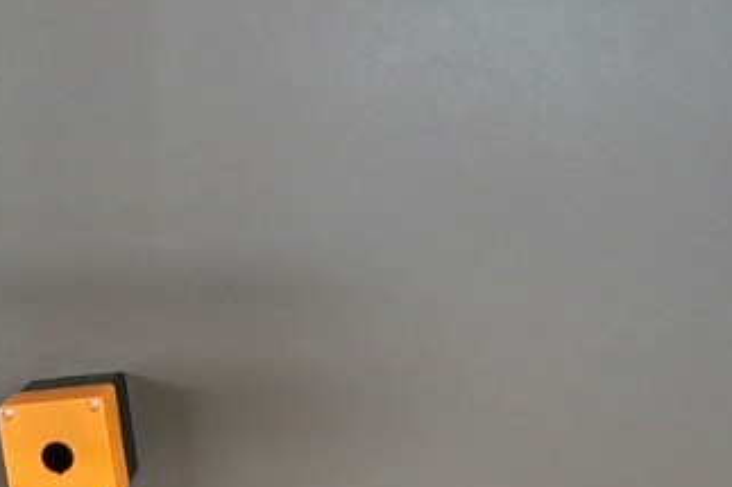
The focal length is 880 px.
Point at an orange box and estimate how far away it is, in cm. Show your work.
Pixel: (66, 436)
Endpoints: (3, 452), (132, 438)
Size in pixels = sqrt((132 - 3)**2 + (452 - 438)**2) = 130 px
Physical size ~ 8.4 cm
Distance = focal length * physical size / size in pixels = 880 * 8.4 / 130 = 56.9 cm
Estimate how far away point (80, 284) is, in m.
0.629
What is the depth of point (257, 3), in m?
0.605
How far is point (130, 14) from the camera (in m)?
0.606
